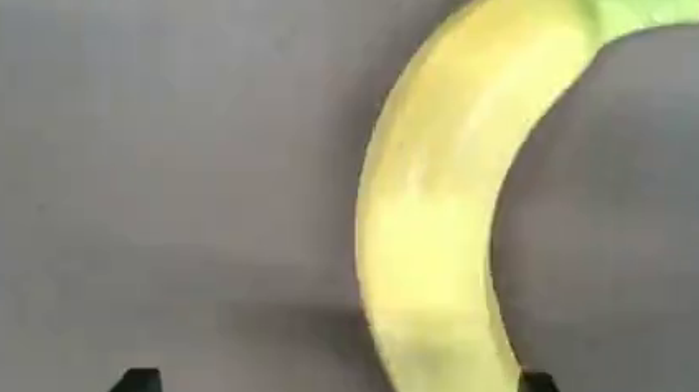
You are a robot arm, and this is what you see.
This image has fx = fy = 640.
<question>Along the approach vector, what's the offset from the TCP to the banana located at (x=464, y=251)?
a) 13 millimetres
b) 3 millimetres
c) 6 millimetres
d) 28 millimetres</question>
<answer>d)</answer>
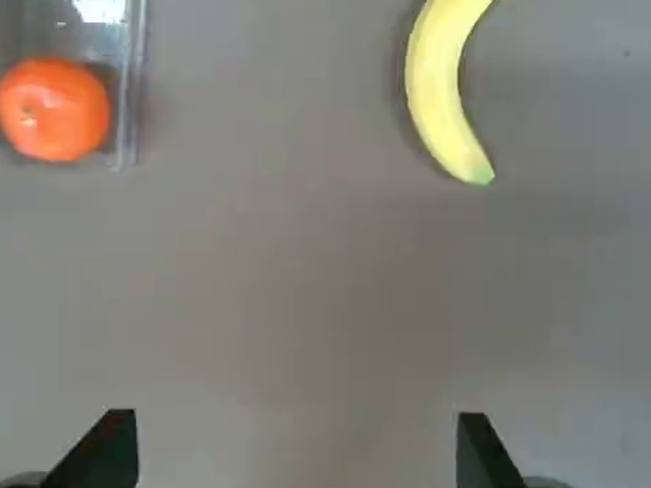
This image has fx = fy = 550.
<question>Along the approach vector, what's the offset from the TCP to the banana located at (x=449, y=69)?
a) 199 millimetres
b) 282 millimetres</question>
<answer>b)</answer>
